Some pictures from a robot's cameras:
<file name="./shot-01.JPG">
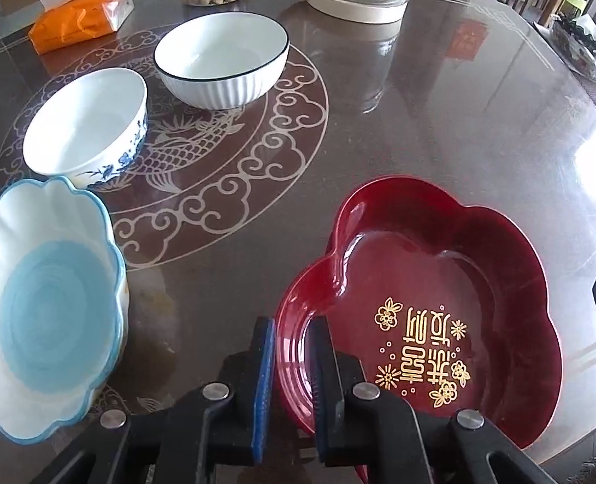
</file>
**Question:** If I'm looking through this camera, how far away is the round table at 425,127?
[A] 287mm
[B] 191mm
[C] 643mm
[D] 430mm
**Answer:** A

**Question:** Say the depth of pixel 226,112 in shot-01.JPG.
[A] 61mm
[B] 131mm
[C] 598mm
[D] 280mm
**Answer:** D

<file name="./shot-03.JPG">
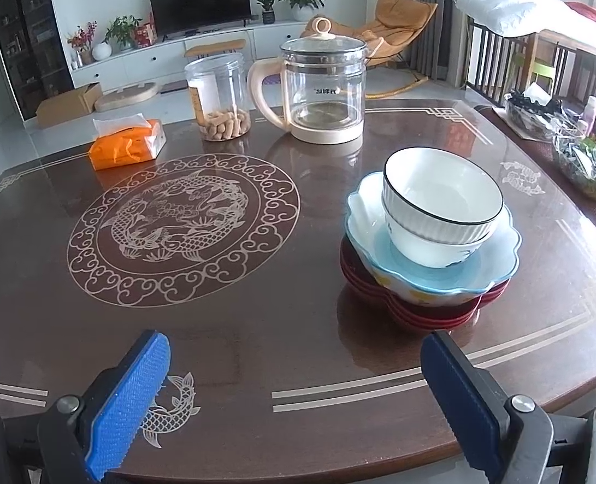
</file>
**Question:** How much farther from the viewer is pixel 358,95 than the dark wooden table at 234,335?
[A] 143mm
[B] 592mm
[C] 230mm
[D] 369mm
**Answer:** C

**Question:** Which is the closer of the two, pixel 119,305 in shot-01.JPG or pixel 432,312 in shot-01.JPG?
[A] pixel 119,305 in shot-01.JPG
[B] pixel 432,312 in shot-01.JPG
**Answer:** A

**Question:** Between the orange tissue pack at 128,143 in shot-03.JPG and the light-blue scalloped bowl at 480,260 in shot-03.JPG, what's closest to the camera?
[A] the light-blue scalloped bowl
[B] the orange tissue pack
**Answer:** A

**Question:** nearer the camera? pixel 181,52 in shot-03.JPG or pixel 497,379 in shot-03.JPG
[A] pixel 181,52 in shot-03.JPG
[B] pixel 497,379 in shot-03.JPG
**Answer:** B

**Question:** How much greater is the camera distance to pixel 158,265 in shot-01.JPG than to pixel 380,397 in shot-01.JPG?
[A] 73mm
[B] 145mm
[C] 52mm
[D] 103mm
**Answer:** B

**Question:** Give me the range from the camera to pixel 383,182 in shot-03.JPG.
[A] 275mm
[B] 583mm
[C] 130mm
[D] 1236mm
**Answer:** A

